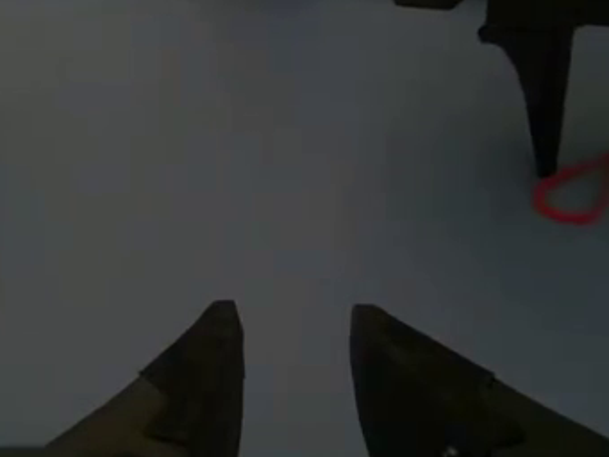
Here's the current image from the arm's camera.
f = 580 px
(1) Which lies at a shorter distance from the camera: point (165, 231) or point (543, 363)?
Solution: Point (543, 363)
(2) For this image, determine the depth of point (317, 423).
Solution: 8.2 inches
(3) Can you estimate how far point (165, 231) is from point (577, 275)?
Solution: 6.9 inches
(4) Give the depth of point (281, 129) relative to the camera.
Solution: 11.7 inches
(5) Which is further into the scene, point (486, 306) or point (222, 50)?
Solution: Point (222, 50)
